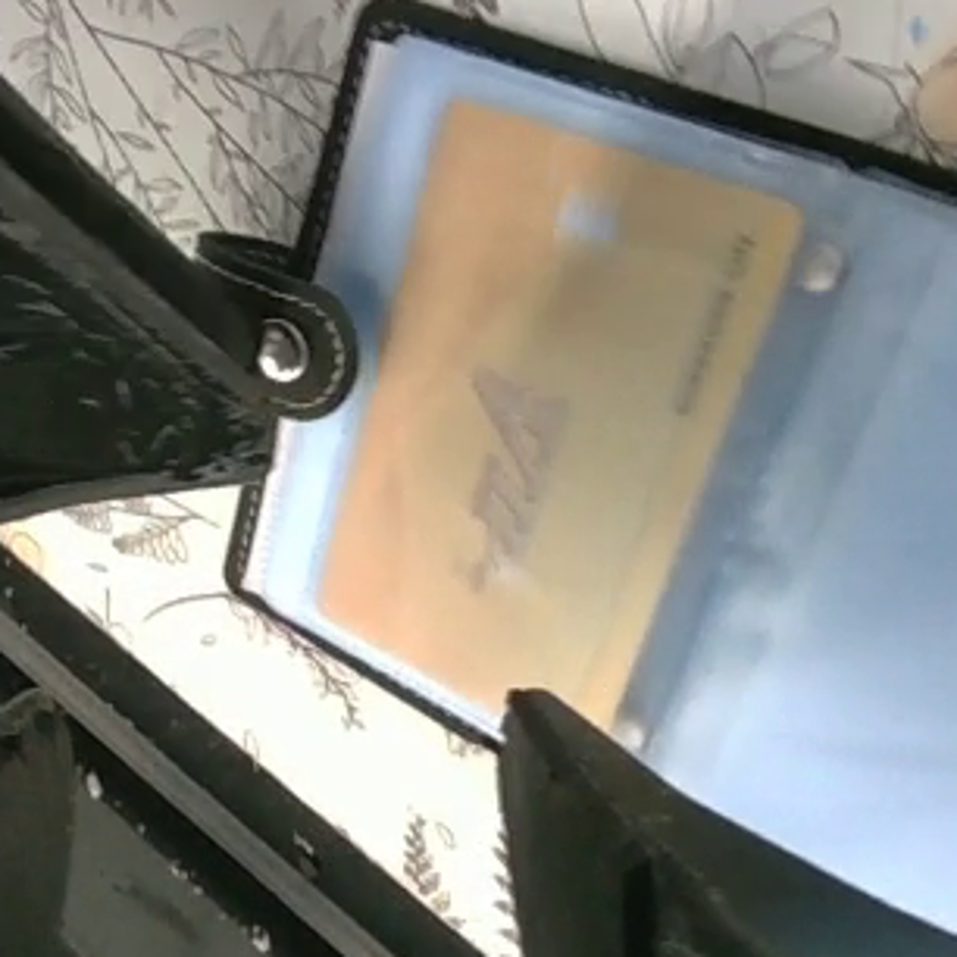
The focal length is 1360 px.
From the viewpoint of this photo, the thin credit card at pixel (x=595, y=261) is 18.4 centimetres away.
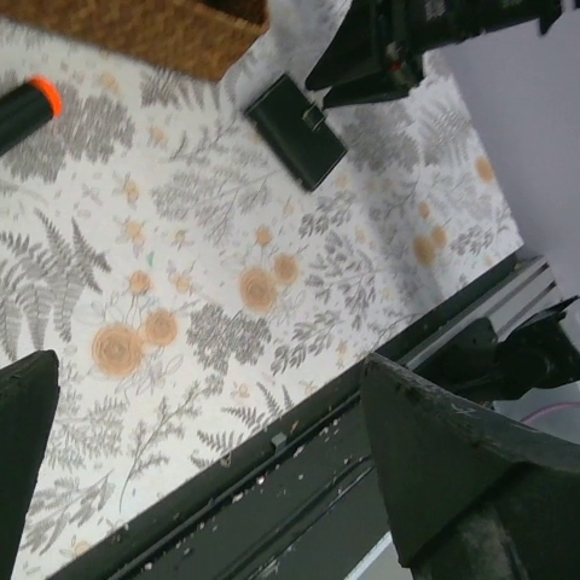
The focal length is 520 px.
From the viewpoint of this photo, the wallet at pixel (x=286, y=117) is 51.6 centimetres away.
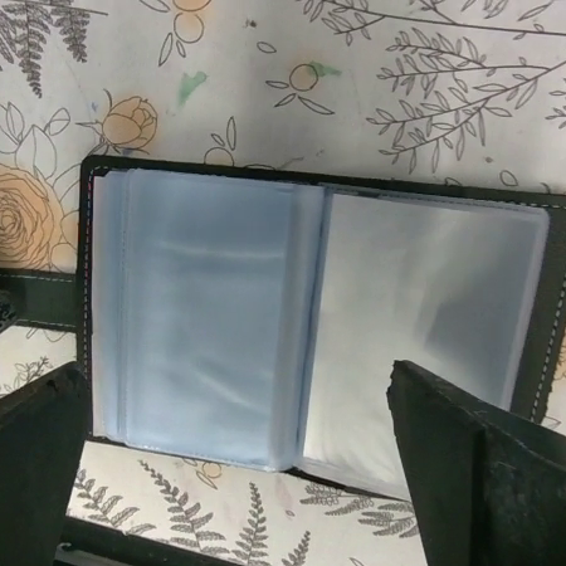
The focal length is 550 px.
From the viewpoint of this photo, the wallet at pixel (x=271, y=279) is 17.0 centimetres away.
